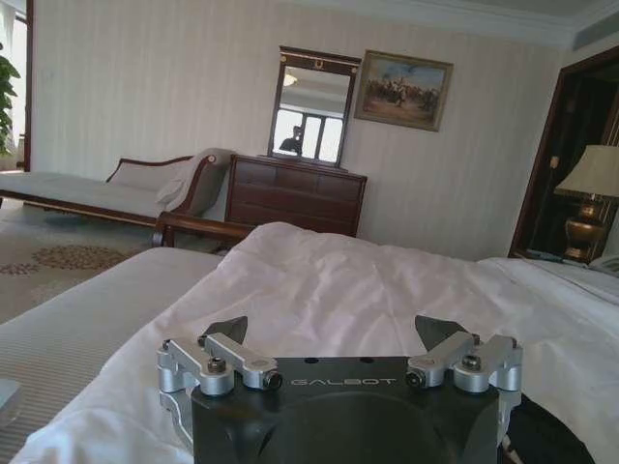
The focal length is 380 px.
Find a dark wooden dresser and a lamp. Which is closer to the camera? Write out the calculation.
Dark wooden dresser: pixel (319, 198), depth ~ 320.1 cm
Lamp: pixel (592, 181), depth ~ 223.0 cm
Compare the depths: 223.0 < 320.1
Answer: lamp
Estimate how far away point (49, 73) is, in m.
3.55
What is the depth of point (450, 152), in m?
3.53
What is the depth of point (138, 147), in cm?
364.2
